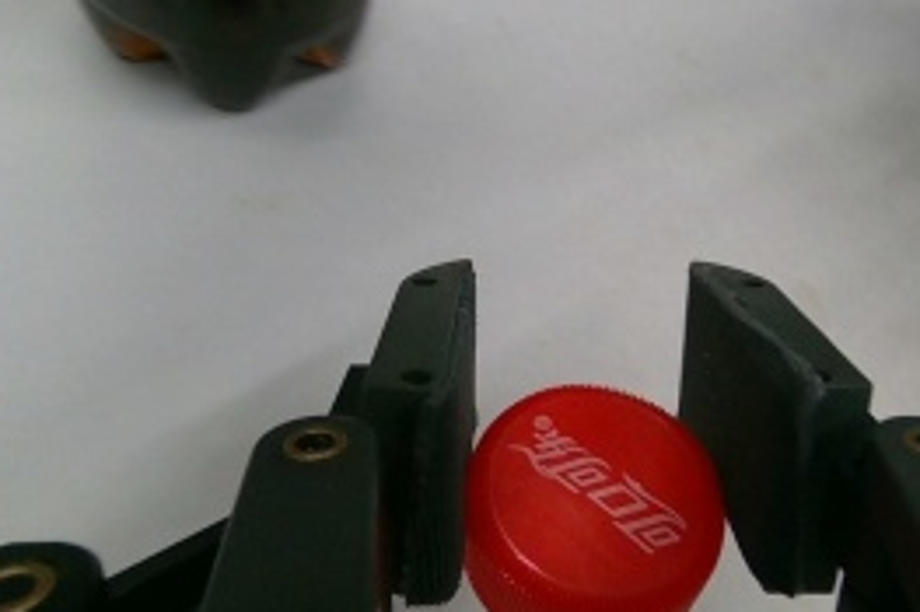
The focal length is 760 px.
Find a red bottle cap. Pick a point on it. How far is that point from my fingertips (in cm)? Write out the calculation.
Where the fingertips would meet: at (596, 335), depth ≈ 11.2 cm
Red bottle cap: at (592, 522), depth ≈ 8.6 cm
Ahead = object depth - fingertip depth = 8.6 - 11.2 = -2.6 cm
Right of the fingertips ≈ -0.3 cm
Down from the fingertips ≈ 2.1 cm
Total distance = √(ahead² + right² + down²) = √((-2.6)² + (-0.3)² + 2.1²) = 3.4 cm
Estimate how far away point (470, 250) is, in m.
0.164
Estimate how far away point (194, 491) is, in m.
0.124
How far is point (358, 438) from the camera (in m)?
0.075
